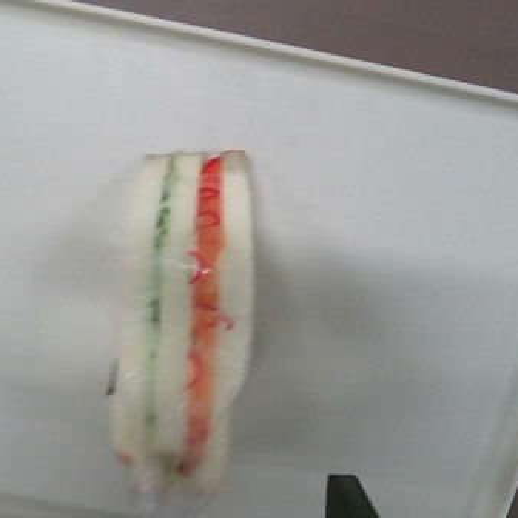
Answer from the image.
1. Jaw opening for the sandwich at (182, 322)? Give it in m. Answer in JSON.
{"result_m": 0.051}
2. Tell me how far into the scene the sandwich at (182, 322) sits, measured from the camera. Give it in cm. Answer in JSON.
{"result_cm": 22.0}
